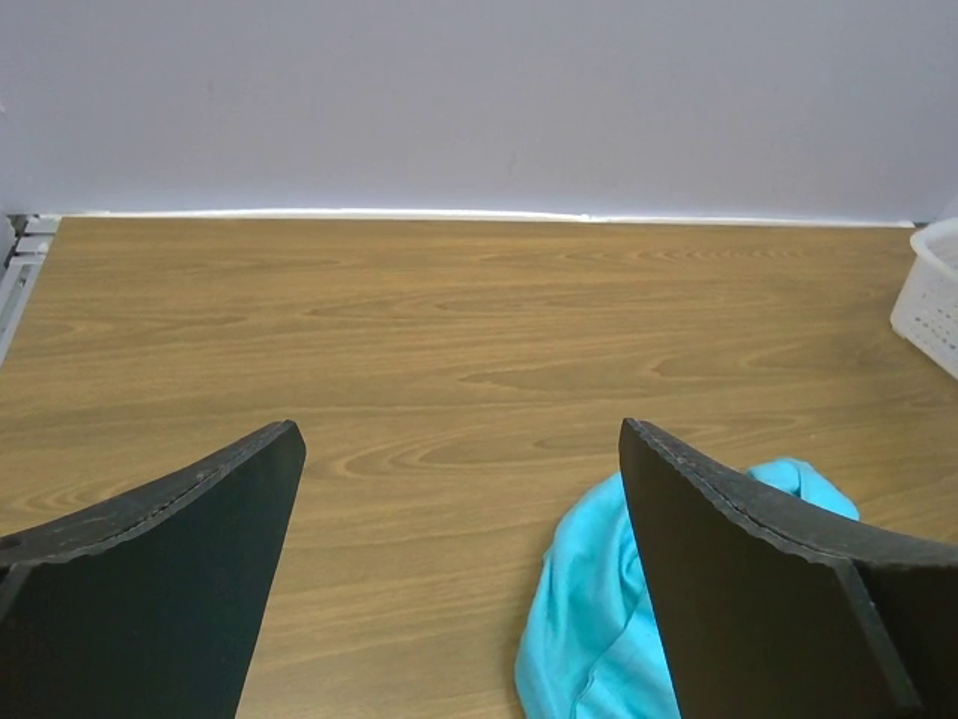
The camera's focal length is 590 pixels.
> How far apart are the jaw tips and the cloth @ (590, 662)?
26.8 centimeters
